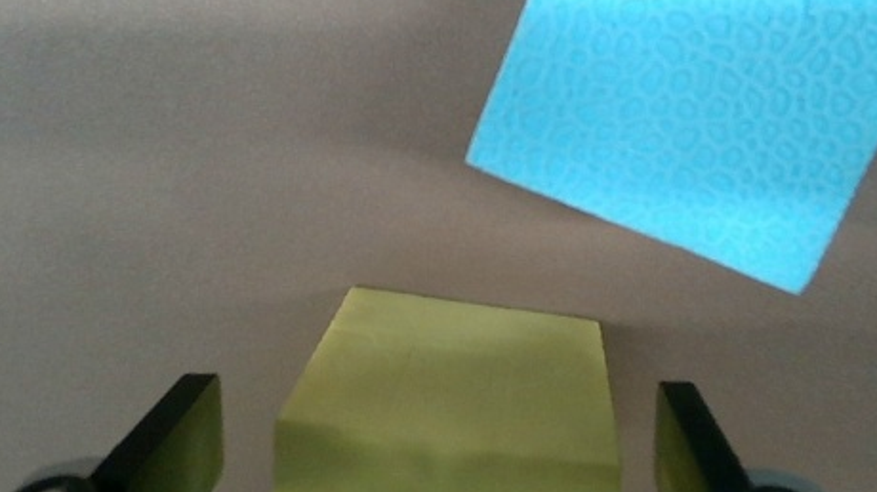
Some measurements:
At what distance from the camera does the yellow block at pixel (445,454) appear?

125 mm

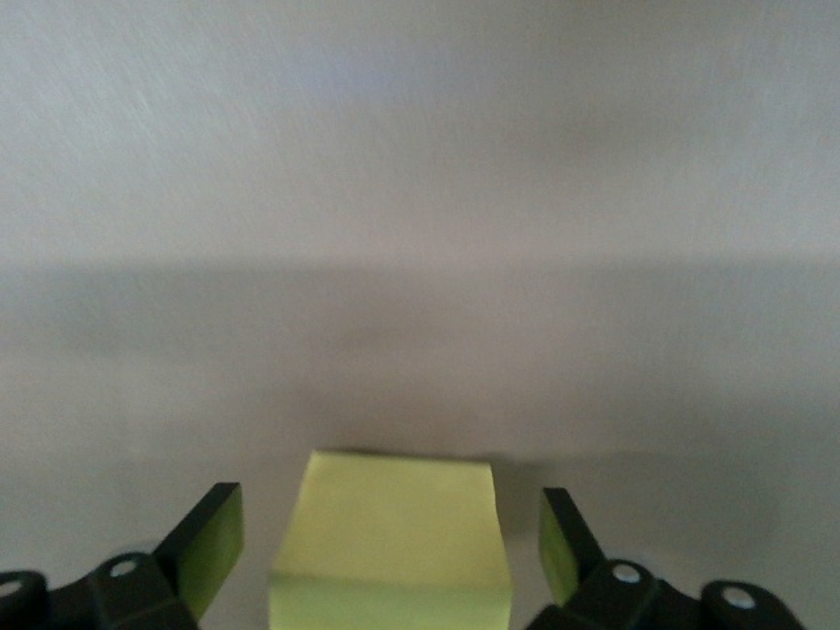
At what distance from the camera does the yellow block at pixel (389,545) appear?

135 mm

